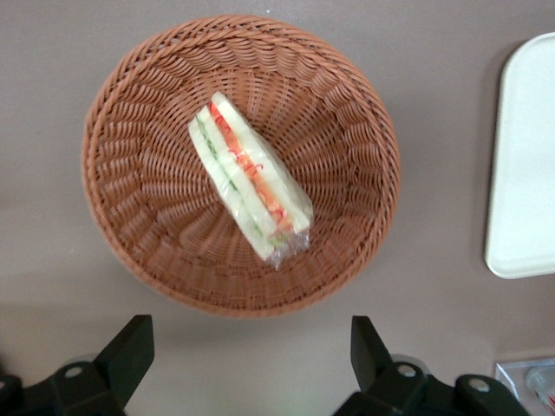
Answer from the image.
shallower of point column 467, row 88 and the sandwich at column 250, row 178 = The sandwich at column 250, row 178.
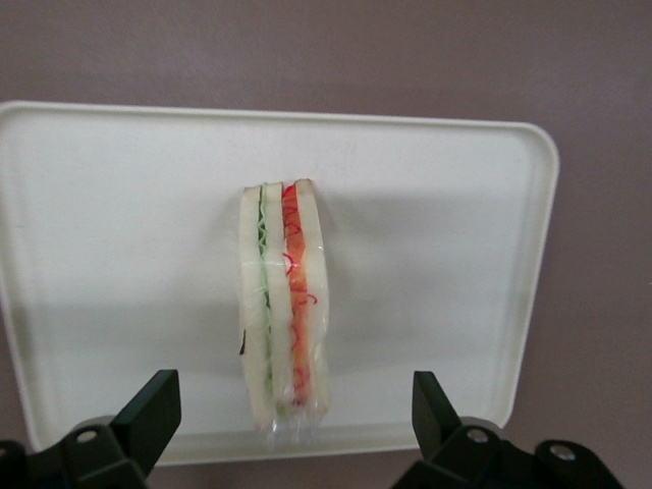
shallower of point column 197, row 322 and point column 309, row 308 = Point column 309, row 308.
